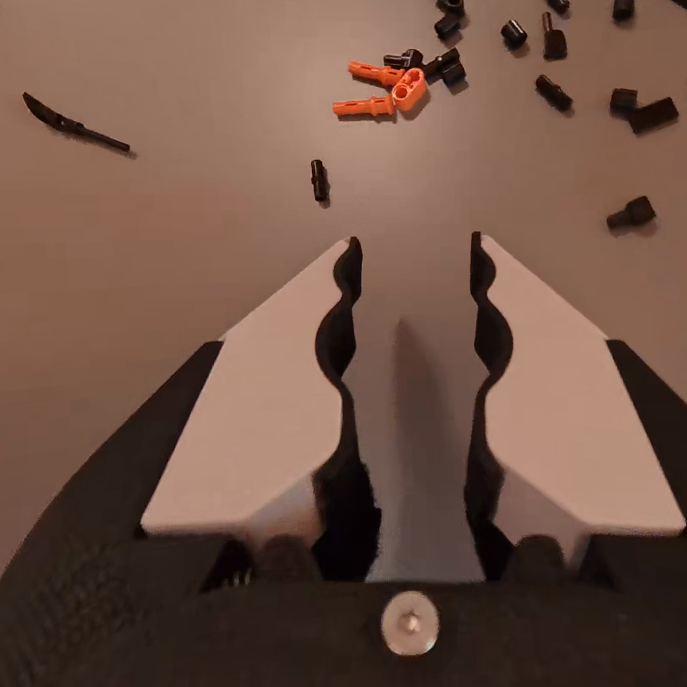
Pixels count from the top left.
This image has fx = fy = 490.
- I want to know how far the connector located at (412,91) is from the camera. Answer in centimetres.
= 17.6
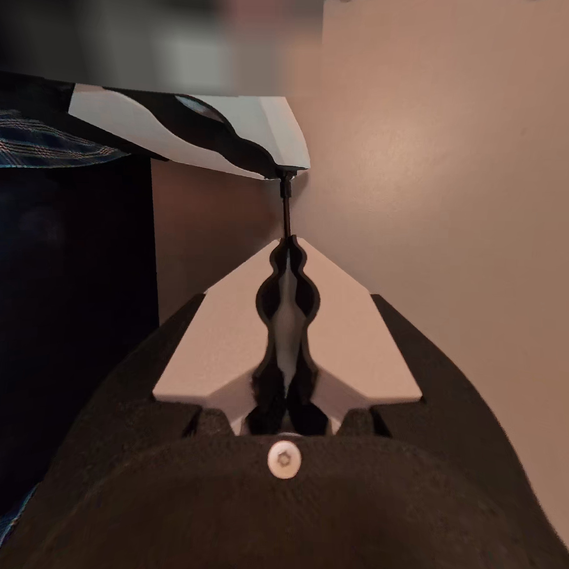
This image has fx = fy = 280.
- I want to know how far point (342,252) is from the camera. Answer in centimetres.
= 15.0
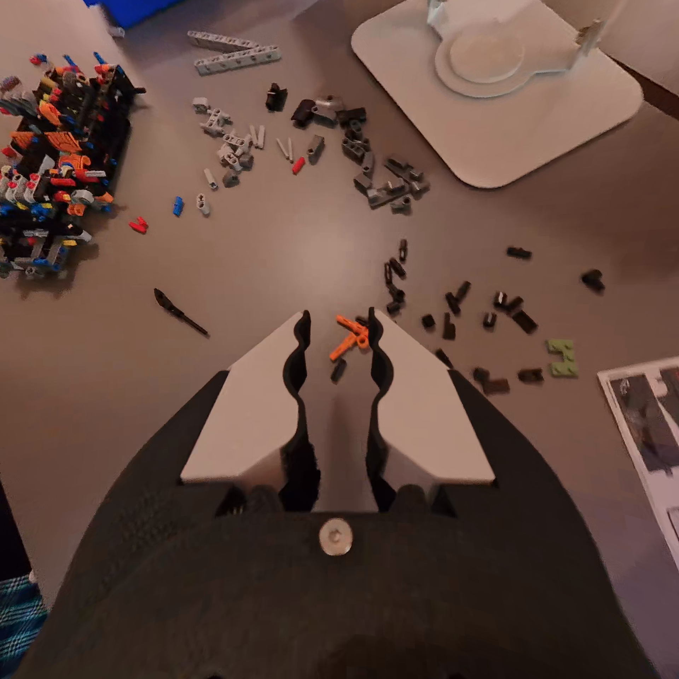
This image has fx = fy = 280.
- I want to know how far the green plate located at (562,358) is from the camera. Answer in centimetres.
= 19.3
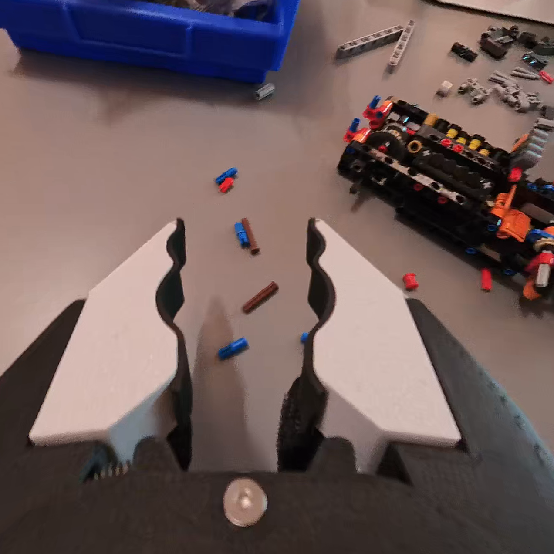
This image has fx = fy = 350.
- I want to know how far the blue pin located at (232,348) is from the camera. Answer in centimetres.
= 17.6
